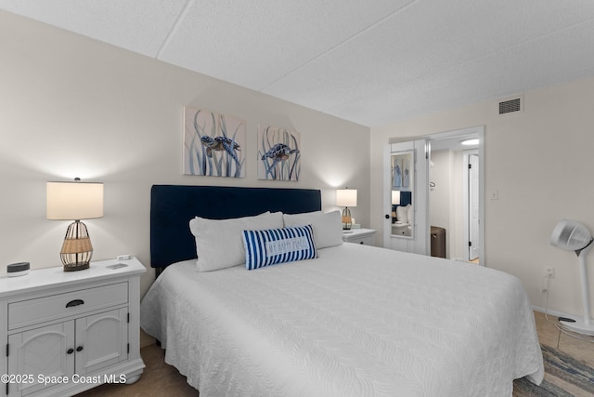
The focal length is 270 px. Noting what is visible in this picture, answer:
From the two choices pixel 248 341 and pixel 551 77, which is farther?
pixel 551 77

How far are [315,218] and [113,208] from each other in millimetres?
1769

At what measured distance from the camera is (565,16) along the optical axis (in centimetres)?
173

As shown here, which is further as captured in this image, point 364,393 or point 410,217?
point 410,217

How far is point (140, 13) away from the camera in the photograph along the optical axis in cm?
173

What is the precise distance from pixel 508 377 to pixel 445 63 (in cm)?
233

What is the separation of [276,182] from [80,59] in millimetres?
1960

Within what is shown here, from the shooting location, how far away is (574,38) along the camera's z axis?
78.0 inches

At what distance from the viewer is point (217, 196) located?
2.55 m

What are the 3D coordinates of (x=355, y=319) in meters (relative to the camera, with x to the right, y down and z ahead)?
(0.27, 0.56, 1.24)

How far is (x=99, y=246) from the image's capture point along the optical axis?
2018 millimetres

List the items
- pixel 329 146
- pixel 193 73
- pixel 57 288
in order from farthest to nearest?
1. pixel 329 146
2. pixel 193 73
3. pixel 57 288

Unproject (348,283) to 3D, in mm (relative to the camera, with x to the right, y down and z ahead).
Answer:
(337, 553, 1738)

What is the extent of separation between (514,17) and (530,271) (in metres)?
2.61

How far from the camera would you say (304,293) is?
156 centimetres

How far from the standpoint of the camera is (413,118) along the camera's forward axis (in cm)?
393

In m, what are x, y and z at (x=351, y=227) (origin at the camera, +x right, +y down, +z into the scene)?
(0.77, 0.41, 3.79)

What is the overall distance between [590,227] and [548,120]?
3.78 ft

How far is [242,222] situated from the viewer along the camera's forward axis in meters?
2.29

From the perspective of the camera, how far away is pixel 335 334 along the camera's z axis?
111 centimetres

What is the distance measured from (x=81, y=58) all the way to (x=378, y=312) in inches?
104

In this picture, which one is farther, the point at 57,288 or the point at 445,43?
the point at 445,43

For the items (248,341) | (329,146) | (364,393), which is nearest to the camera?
(364,393)
